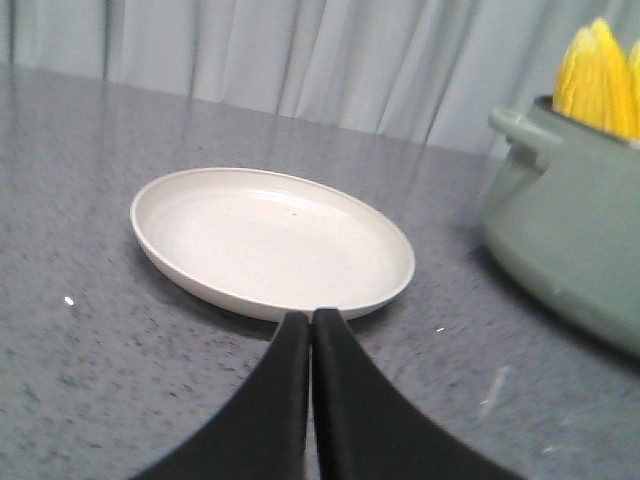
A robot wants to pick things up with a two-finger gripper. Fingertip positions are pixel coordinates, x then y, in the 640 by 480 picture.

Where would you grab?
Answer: [[325, 318], [334, 344]]

